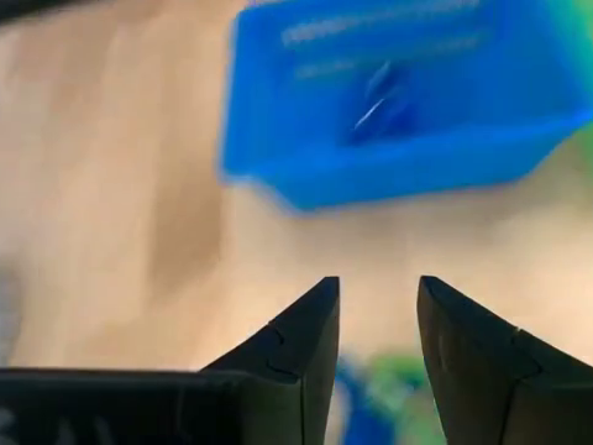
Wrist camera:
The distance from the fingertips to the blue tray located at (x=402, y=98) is 16.2 centimeters.
